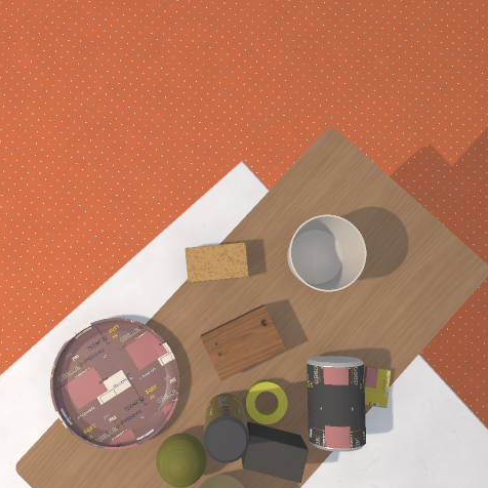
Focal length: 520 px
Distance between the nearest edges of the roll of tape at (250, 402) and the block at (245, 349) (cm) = 2.9cm
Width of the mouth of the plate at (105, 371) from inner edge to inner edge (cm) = 17.0cm
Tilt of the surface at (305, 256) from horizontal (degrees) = 0 degrees
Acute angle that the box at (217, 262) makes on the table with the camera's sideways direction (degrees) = 6 degrees
